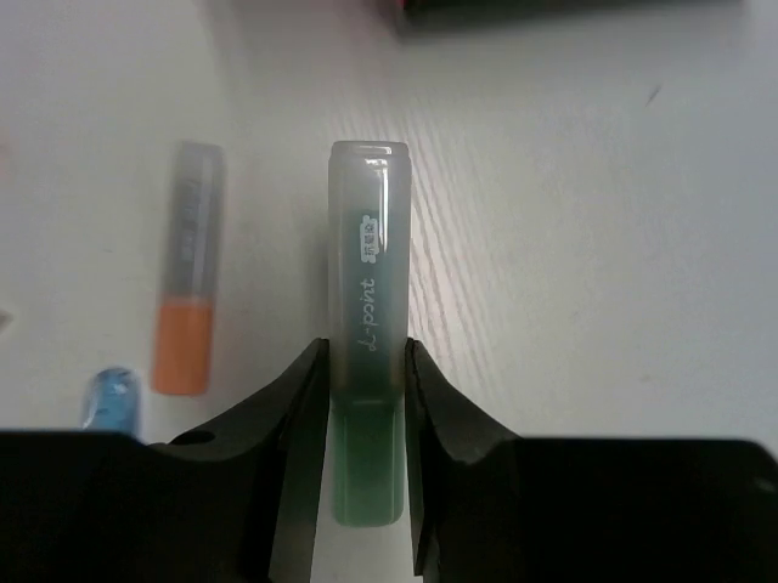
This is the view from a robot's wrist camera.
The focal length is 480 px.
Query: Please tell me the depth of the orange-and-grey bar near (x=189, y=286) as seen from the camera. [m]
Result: About 0.216 meters from the camera.
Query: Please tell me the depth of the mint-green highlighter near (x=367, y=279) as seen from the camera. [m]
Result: About 0.134 meters from the camera.
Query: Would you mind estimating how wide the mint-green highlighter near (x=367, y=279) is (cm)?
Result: It measures about 2.2 centimeters.
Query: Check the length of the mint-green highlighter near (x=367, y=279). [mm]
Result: Somewhere around 114 millimeters.
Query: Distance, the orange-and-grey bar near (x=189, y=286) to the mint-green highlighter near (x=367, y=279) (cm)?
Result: Somewhere around 11.8 centimeters.
